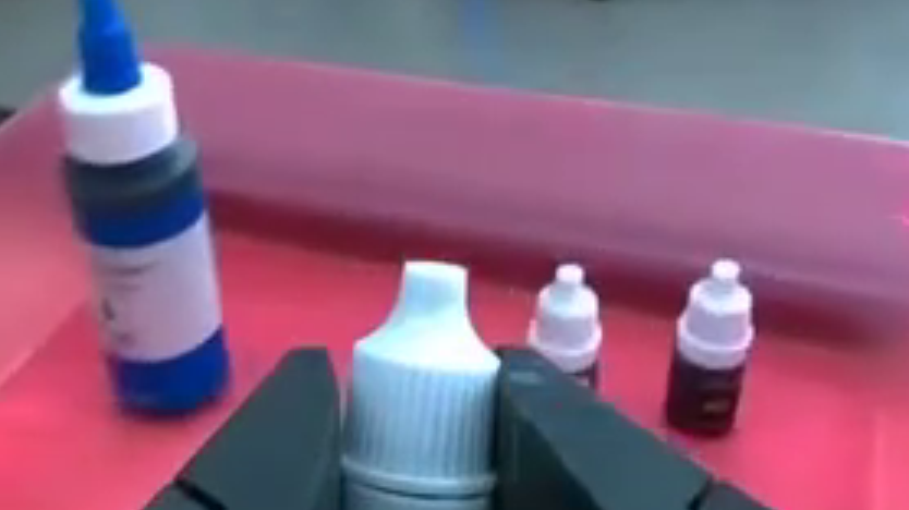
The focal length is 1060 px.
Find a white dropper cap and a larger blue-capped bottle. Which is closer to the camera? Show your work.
White dropper cap: pixel (420, 478), depth ≈ 9.3 cm
Larger blue-capped bottle: pixel (138, 194), depth ≈ 25.8 cm
Comparison: 9.3 < 25.8
Closer: white dropper cap
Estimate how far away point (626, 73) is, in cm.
221.5
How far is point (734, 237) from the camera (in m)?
0.30
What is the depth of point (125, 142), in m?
0.25
